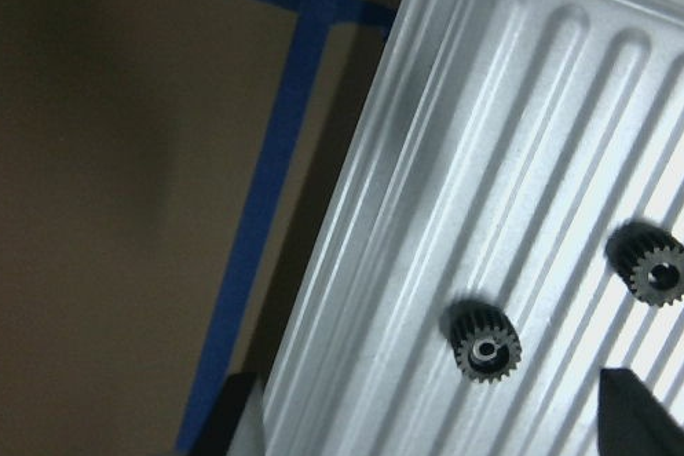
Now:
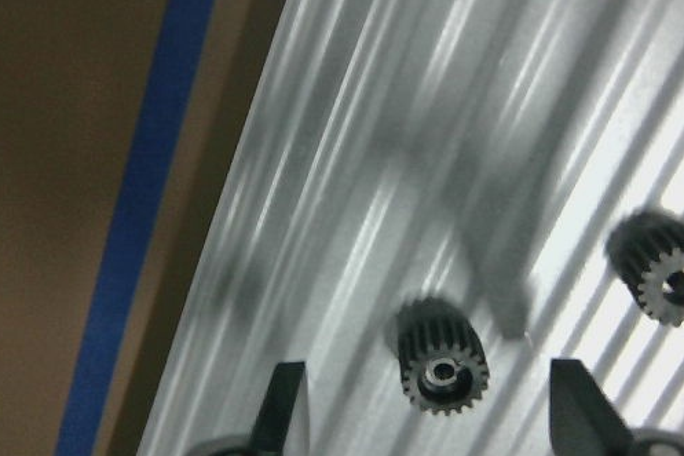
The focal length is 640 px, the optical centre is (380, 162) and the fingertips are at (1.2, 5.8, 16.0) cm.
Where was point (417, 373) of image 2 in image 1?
[467, 350]
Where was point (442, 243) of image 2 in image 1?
[482, 251]
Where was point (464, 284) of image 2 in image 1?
[499, 282]
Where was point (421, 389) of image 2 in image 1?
[470, 362]
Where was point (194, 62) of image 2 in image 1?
[299, 125]
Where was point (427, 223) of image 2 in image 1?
[471, 237]
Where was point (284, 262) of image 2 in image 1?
[363, 269]
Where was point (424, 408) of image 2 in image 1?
[472, 378]
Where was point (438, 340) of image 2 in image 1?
[482, 324]
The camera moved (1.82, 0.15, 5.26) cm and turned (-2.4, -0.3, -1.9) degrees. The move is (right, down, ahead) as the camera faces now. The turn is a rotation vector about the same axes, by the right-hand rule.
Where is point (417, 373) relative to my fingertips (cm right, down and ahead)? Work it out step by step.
Match in image 1: (467, 350)
Lens distortion: small
With the camera's turn undone = (467, 350) rotated by (2.4, 0.3, 1.9) degrees = (464, 324)
Disparity in y = 324 - 373 = -49 px
Pixels from centre = 324 - 162 = 162 px
Depth = (focal length * move down - pixels from centre * move ahead) / disparity = (640 * 0.15 - 162 * 5.26) / (-49) = (96 - 852.12) / (-49) = -756.12 / (-49) = 15.4 cm
Right of the camera = (x - centre x) * depth / focal length = (417 - 380) * 15.4 / 640 = 0.9 cm
Down from the camera = (y - centre y) * depth / focal length = (373 - 162) * 15.4 / 640 = 5.1 cm
From the fingertips = (right, down, depth) - fingertips = (0.9, 5.1, 15.4) - (1.2, 5.8, 16.0) = (-0.3, -0.7, -0.6) cm
If I closed now, would that point be between the fingertips? yes
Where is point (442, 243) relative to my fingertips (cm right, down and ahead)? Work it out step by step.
Match in image 1: (482, 251)
Lens distortion: small
With the camera's turn undone = (482, 251) rotated by (2.4, 0.3, 1.9) degrees = (482, 227)
Disparity in x = 482 - 442 = 40 px
Pixels from centre = 482 - 380 = 102 px
Depth = (focal length * move right - pixels from centre * move ahead) / disparity = (640 * 1.82 - 102 * 5.26) / 40 = (1164.8 - 536.52) / 40 = 628.28 / 40 = 15.7 cm
Right of the camera = (x - centre x) * depth / focal length = (442 - 380) * 15.7 / 640 = 1.5 cm
Down from the camera = (y - centre y) * depth / focal length = (243 - 162) * 15.7 / 640 = 2.0 cm
From the fingertips = (right, down, depth) - fingertips = (1.5, 2.0, 15.7) - (1.2, 5.8, 16.0) = (0.3, -3.8, -0.3) cm
If I closed now, would that point be between the fingertips? no
